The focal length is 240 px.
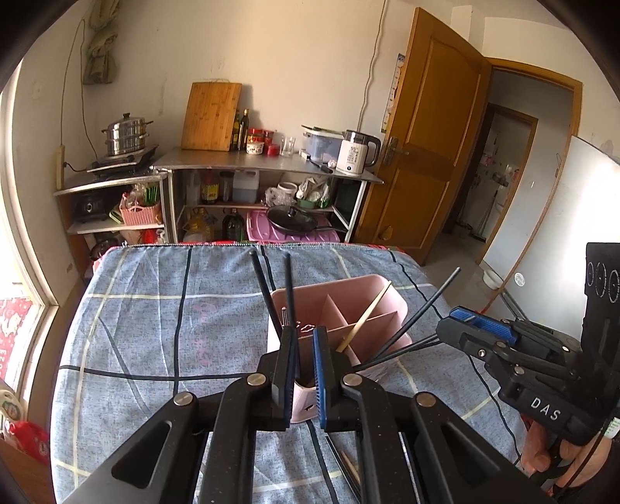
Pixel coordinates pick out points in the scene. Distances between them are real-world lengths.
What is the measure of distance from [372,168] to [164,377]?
140.0cm

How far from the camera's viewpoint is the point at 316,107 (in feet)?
4.170

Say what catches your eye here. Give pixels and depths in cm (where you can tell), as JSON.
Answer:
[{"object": "light wooden chopstick", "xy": [367, 314], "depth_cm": 23.7}, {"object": "kettle", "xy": [355, 151], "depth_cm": 109.0}, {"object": "cloth", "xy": [155, 310], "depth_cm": 33.4}, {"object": "pink divided utensil holder", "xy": [372, 295]}, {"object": "wooden door", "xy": [434, 136], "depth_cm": 119.4}, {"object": "table stand metal shelves", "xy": [271, 167], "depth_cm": 106.0}]

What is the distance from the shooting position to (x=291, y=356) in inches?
3.82

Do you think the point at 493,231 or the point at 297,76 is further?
the point at 493,231

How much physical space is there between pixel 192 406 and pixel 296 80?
5.313ft

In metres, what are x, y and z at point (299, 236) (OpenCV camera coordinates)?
(-0.045, -0.199, 1.340)

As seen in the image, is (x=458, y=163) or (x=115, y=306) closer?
(x=115, y=306)

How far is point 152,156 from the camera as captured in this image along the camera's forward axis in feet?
3.358

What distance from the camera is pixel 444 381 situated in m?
0.323

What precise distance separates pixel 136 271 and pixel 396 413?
1.605 ft

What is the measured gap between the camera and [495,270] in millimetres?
2171

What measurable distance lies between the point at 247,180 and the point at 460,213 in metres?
2.951

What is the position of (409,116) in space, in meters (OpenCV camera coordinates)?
(0.598, -0.913, 1.088)

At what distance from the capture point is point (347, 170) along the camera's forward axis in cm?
115.7

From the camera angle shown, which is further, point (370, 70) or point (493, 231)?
point (493, 231)

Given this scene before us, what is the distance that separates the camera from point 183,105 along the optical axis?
1033mm

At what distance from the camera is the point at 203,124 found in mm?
1107
